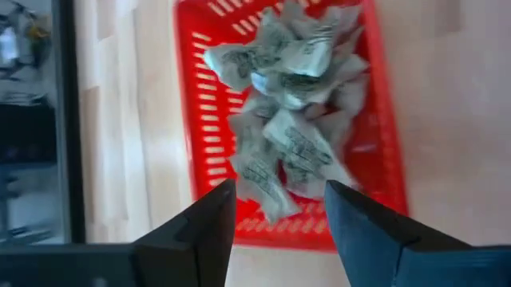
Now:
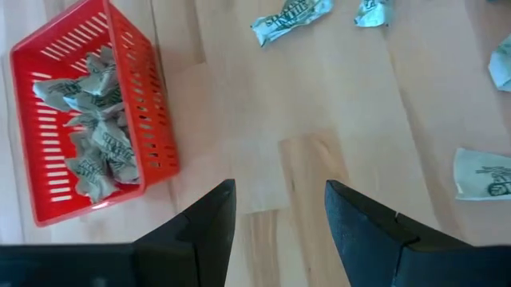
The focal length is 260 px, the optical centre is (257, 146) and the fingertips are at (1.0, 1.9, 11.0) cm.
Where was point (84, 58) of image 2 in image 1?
[254, 15]
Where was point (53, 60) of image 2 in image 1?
[217, 17]
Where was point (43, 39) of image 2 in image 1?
out of view
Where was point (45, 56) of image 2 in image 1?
[211, 10]
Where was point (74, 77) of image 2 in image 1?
[240, 42]
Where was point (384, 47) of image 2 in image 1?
out of view
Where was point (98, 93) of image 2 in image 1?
[309, 72]
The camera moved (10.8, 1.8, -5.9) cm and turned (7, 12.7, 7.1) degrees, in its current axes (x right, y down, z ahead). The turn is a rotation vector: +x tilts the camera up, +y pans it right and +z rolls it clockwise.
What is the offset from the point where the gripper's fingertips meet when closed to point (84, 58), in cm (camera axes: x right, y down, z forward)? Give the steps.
Match in image 1: (254, 15)
Lens distortion: small
Without the rotation = (254, 15) rotated by (-7, -12.7, -7.1) degrees = (183, 54)
Disparity in x = 183 - 84 = 99 px
Pixels from centre = 183 - 257 = -74 px
Depth = (focal length * move right - pixels from centre * move ahead) / disparity = (260 * 10.8 - (-74) * (-5.9)) / 99 = (2808 - 436.6) / 99 = 2371.4 / 99 = 24.0 cm
Right of the camera: about -16.3 cm
Down from the camera: about -8.2 cm
Offset = (right, down, depth) - fingertips = (-16.3, -8.2, 24.0) - (1.0, 1.9, 11.0) = (-17.3, -10.1, 13.0) cm
Between the fingers? no
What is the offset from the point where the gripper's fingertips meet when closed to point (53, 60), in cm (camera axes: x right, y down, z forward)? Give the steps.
Match in image 1: (217, 17)
Lens distortion: small
Without the rotation = (217, 17) rotated by (-7, -12.7, -7.1) degrees = (144, 57)
Disparity in x = 144 - 53 = 91 px
Pixels from centre = 144 - 257 = -113 px
Depth = (focal length * move right - pixels from centre * move ahead) / disparity = (260 * 10.8 - (-113) * (-5.9)) / 91 = (2808 - 666.7) / 91 = 2141.3 / 91 = 23.5 cm
Right of the camera: about -18.7 cm
Down from the camera: about -7.9 cm
Offset = (right, down, depth) - fingertips = (-18.7, -7.9, 23.5) - (1.0, 1.9, 11.0) = (-19.7, -9.8, 12.5) cm
Between the fingers? no
